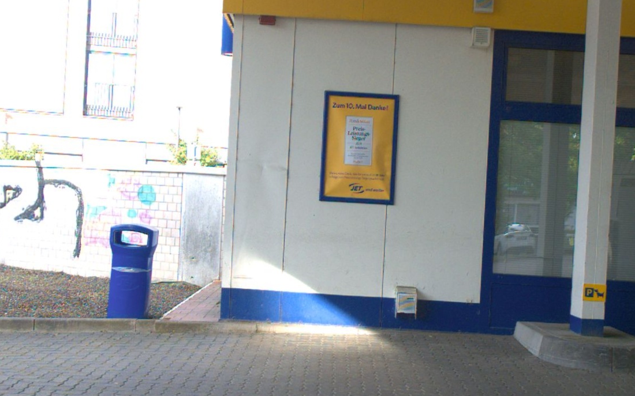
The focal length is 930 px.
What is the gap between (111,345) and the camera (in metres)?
8.54

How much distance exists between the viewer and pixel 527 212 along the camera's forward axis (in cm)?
934

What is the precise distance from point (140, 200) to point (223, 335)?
6045 millimetres

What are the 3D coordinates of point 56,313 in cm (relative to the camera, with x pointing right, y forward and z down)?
(-278, 991, 118)

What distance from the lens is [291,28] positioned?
9247 millimetres

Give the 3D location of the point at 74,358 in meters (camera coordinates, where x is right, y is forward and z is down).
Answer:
(-2.07, 7.91, 1.30)

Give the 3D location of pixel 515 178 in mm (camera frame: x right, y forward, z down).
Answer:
(1977, 9329, -183)

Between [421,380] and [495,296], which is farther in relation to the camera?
[495,296]

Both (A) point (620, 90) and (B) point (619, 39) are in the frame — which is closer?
(B) point (619, 39)

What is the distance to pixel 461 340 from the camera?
29.0ft

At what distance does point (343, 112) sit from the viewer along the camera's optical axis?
9248 mm

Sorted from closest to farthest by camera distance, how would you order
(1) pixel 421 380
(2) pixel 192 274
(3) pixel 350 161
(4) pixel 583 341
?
(1) pixel 421 380
(4) pixel 583 341
(3) pixel 350 161
(2) pixel 192 274

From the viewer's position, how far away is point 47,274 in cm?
1545

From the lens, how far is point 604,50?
8.34 m

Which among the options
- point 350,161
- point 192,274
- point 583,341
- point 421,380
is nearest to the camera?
point 421,380

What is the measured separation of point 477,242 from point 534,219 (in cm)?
63

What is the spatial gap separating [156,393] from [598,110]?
4.51 metres

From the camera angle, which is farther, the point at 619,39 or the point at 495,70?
the point at 495,70

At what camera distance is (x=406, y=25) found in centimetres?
926

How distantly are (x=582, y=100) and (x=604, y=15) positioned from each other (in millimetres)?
1155

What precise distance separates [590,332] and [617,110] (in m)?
1.91

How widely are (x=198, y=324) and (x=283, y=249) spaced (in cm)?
109

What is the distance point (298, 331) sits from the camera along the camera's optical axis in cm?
915
